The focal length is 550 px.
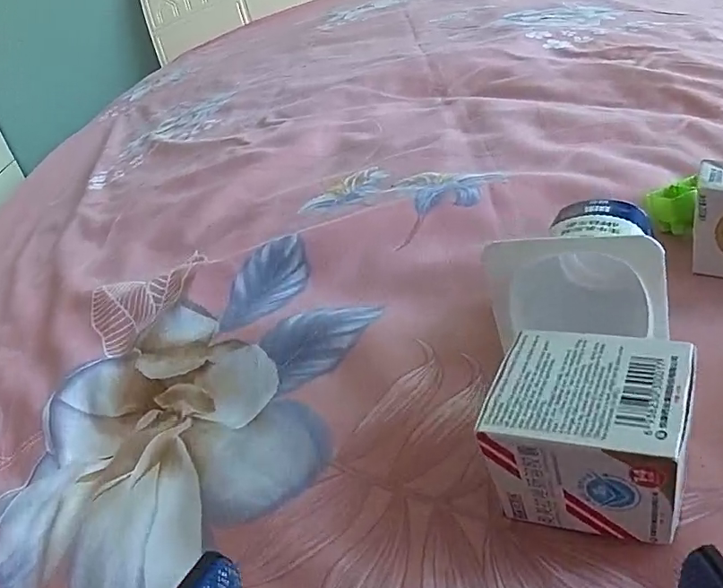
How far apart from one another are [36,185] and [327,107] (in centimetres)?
69.6

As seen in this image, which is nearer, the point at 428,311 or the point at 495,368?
the point at 495,368

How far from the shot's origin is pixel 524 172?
0.323 m

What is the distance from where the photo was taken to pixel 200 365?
0.891 feet

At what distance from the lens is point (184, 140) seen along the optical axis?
697mm

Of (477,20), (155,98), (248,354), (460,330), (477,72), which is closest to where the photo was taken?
(460,330)

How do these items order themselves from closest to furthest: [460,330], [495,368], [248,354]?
[495,368]
[460,330]
[248,354]

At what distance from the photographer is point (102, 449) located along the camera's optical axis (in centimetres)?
26.0

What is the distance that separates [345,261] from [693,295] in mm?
178

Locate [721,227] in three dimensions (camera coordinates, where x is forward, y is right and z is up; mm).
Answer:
(211, 160, 38)

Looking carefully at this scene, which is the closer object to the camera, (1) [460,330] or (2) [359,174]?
(1) [460,330]

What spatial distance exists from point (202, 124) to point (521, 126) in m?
0.528

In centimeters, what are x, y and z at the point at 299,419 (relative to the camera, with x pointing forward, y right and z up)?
(21.5, -2.5, -4.9)

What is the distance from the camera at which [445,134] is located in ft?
1.358

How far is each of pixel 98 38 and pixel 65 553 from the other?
227.2cm

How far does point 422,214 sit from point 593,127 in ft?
0.526

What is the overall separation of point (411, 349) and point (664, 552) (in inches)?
5.18

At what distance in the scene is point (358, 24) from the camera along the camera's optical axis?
109.0 centimetres

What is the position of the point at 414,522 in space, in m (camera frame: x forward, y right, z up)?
(0.162, 0.016, -0.072)

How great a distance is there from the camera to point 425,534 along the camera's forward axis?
0.158 m

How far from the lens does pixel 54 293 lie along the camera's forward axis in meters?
0.433

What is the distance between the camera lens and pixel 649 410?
122 millimetres
